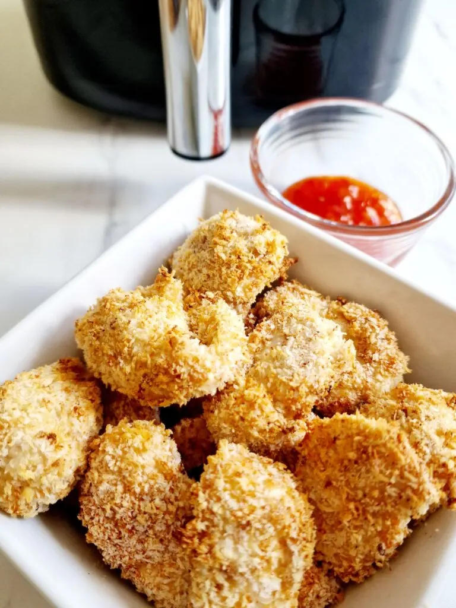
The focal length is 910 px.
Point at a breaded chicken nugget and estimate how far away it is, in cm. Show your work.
Position in the image: (161, 344)
Edge pixels: (75, 333), (246, 352)
Apparent size = √((246 - 75)² + (352 - 333)²) = 172 px
True size ≈ 5.1 cm
Depth = focal length × true size / apparent size = 910 × 5.1 / 172 = 27.0 cm
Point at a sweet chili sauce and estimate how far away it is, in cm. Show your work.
Position in the image: (344, 200)
Edge pixels: (285, 188), (400, 214)
Apparent size = √((400 - 285)² + (214 - 188)²) = 118 px
True size ≈ 4.7 cm
Depth = focal length × true size / apparent size = 910 × 4.7 / 118 = 36.2 cm
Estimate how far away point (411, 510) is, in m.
0.247
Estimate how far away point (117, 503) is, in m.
0.255
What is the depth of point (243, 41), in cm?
36.2
